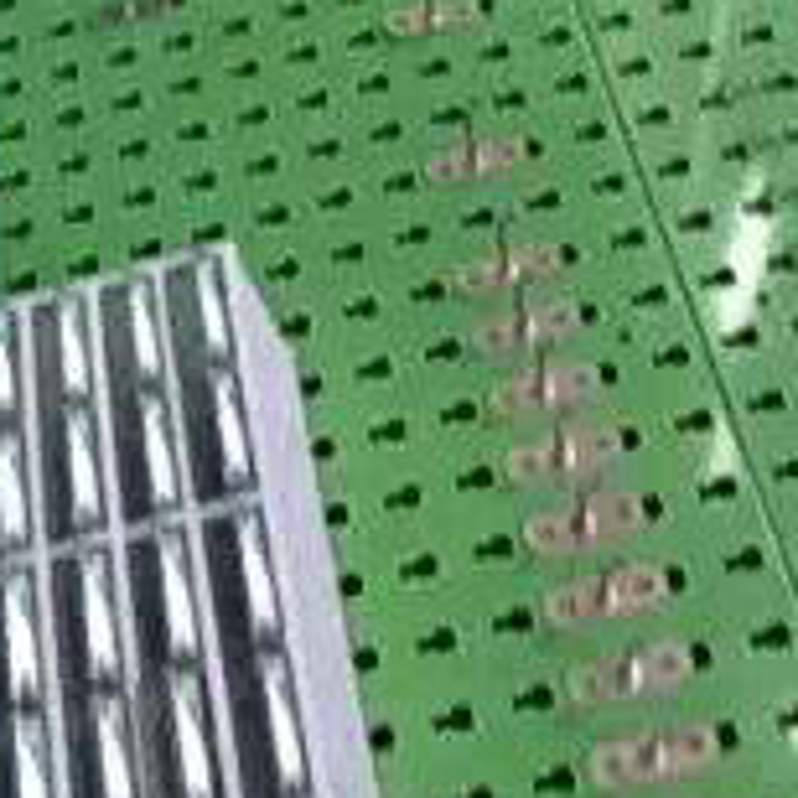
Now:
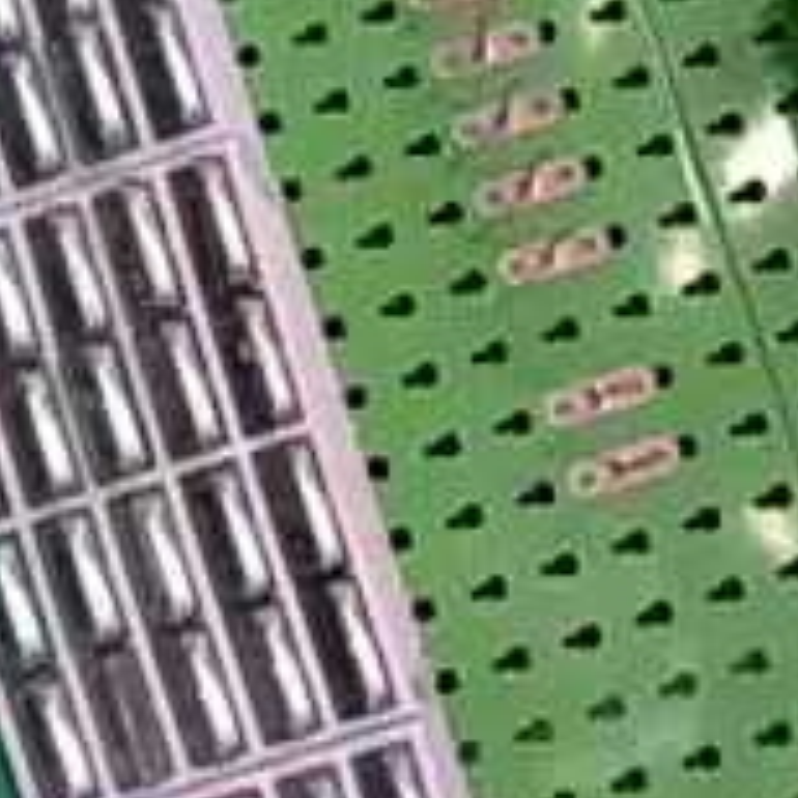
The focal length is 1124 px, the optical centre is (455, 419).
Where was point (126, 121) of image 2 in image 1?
[215, 781]
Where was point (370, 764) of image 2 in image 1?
out of view
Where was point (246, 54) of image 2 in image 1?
[363, 652]
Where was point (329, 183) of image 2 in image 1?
out of view
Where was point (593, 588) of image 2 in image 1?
out of view
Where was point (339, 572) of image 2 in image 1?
out of view
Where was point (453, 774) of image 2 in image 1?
out of view
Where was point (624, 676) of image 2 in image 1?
out of view
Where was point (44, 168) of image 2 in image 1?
out of view
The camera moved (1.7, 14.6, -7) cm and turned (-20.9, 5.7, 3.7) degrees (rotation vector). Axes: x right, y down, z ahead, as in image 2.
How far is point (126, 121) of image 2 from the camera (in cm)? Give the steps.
In image 1: (215, 781)
Lens distortion: small
With the camera's turn undone = (215, 781) rotated by (20.9, -5.7, -3.7) degrees = (120, 380)
Parallax in y = 380 - 121 = 259 px
Pixels from centre = 380 - 419 = -39 px
Depth = (focal length * move down - pixels from centre * move ahead) / parallax = (1124 * 14.6 - (-39) * (-7)) / 259 = (16410.4 - 273) / 259 = 16137.4 / 259 = 62.3 cm
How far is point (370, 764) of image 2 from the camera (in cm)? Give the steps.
In image 1: out of view, so can't triangulate
Depth by eye: about 59.5 cm
